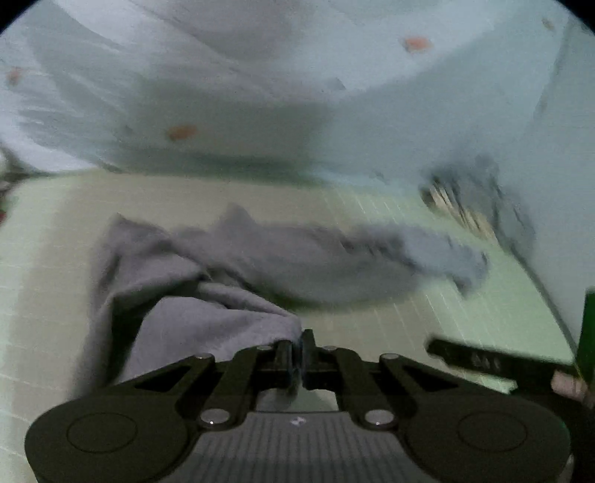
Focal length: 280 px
Q: How far does the pale green mat at (427, 316) lie from the point of view of this shot? Measure in centimetres. A rough figure will do.
A: 41 centimeters
Q: How long would a straight line from the light blue bedsheet at (371, 123) to the pale green mat at (427, 316) be? Measure in centimetres. A rough figure will do.
A: 40 centimeters
Q: Checking: how far is the spot at pixel (268, 91) from the grey garment at (231, 268)? Measure in centimetres. A rough figure will do.
A: 33 centimeters
Q: Camera-to-spot at pixel (341, 253) range? Measure in centimetres. A rough figure will do.
A: 41 centimeters
Q: Does the grey garment at (231, 268) appear closer to the camera than the spot at pixel (486, 169) in this picture? Write 1 for yes and 0 for no.
A: 1
